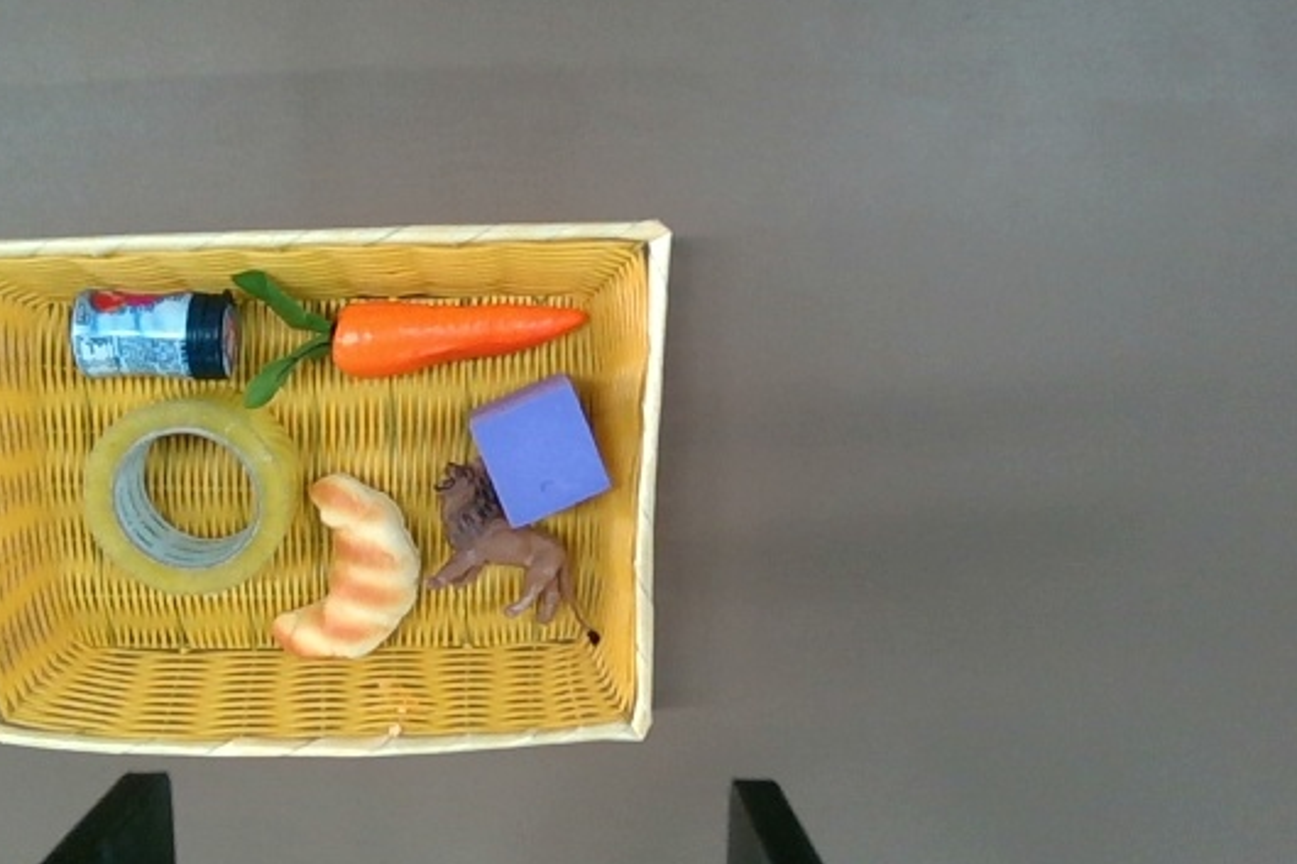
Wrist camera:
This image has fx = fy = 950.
the tape how wide

Approximately 4.5 inches

Compute the norm of the vector from the yellow basket at (89, 659) to the tape at (165, 556).

Approximately 4.4 inches

Need depth of the tape from the camera.

Approximately 21.0 inches

